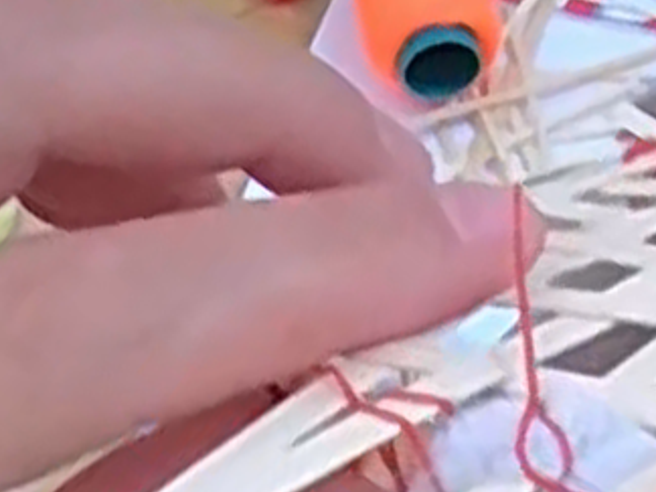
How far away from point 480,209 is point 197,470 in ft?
0.12

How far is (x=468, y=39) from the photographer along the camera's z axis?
338 mm

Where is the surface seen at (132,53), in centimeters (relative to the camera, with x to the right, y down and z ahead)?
(-1.8, -1.8, 14.2)

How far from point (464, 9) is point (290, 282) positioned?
0.705 ft

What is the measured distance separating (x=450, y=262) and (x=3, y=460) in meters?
0.04

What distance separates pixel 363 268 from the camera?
0.14 meters

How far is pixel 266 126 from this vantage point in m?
0.15

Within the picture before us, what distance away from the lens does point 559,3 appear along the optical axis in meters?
0.37

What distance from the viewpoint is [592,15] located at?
373 mm

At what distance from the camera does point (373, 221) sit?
14.4cm

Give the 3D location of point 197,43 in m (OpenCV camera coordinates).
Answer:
(-0.012, -0.019, 0.144)

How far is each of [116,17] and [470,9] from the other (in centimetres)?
21.2

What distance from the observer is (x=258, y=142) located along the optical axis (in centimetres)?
15.0

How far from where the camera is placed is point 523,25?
368 millimetres

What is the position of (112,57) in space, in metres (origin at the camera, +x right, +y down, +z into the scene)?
(-0.020, -0.017, 0.141)

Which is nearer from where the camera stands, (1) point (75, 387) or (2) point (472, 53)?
(1) point (75, 387)

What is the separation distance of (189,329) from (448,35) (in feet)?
0.70

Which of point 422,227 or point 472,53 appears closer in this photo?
point 422,227

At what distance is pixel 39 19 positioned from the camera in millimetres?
139
